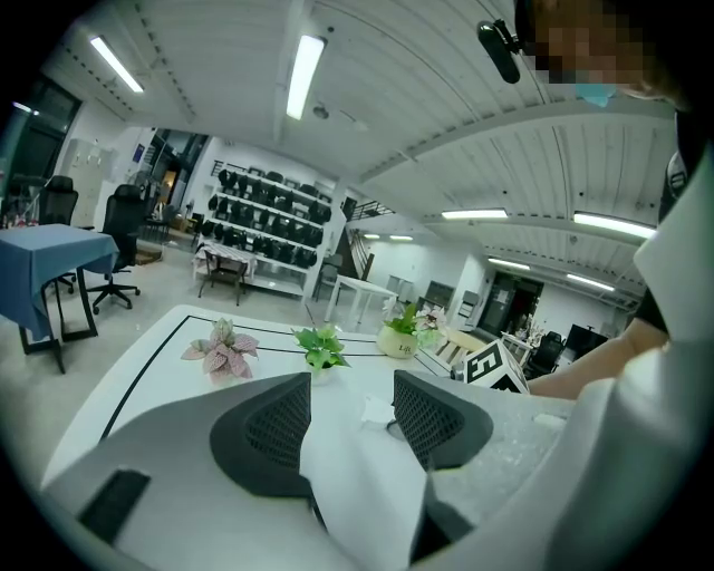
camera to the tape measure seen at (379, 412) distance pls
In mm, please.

249 millimeters

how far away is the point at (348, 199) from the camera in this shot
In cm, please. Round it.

605 centimeters

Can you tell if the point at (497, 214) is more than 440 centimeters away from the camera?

No

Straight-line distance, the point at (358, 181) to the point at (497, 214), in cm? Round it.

276 centimeters

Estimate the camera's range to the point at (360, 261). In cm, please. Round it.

581 centimeters

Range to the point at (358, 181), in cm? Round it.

333 centimeters

